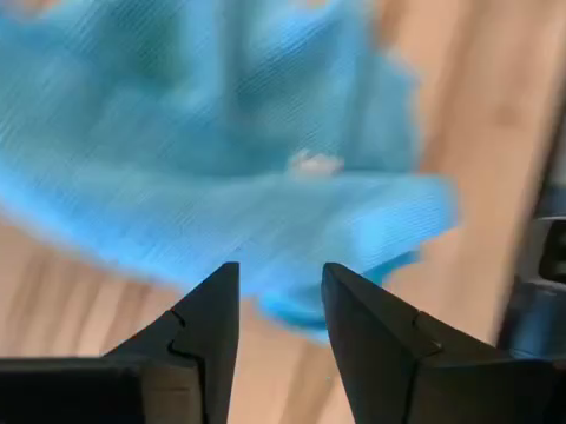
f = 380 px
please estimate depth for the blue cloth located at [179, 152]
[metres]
About 0.166 metres from the camera.
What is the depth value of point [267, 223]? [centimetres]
About 16.7 centimetres.
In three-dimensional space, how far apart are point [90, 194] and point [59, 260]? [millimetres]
Looks like 32 millimetres.
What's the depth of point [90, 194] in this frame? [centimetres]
It's about 14.4 centimetres away.
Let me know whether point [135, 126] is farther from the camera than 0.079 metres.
yep
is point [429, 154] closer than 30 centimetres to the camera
yep
